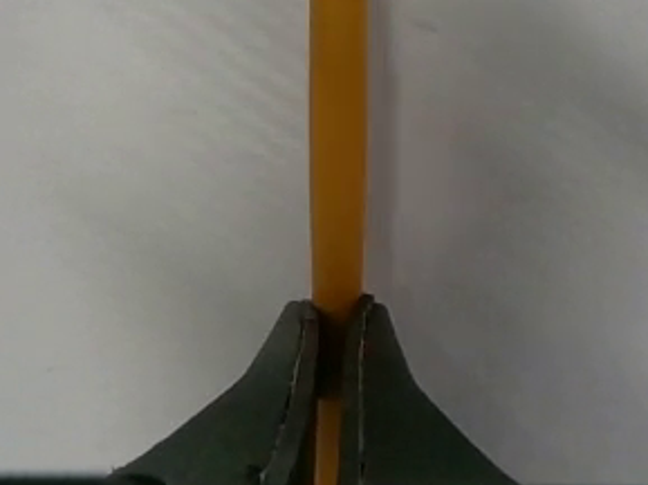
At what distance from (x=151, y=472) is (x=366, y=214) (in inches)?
3.25

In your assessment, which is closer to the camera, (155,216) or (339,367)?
(339,367)

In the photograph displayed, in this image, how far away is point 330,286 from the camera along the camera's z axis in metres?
0.145

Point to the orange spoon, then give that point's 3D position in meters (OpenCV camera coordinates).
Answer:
(339, 12), at (0.002, -0.035, 0.135)

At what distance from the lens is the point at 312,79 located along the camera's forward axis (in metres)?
0.140

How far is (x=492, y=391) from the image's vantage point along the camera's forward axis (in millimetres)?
162

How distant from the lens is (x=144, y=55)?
0.153 m

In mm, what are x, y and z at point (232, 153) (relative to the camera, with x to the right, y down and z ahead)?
(-16, -16, 156)

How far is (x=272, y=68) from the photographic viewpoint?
0.490 feet

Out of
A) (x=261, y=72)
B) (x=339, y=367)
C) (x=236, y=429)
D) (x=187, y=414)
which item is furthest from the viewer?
(x=187, y=414)

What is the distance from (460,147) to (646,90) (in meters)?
0.031

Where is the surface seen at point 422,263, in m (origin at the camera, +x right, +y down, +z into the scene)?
(0.018, 0.004, 0.156)

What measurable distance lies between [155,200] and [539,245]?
0.228ft

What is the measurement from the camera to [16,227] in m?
0.171

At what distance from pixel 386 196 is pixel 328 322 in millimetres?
27

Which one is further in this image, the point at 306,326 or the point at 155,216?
the point at 155,216

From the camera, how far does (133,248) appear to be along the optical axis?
0.549 ft

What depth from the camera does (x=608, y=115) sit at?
14.0 cm
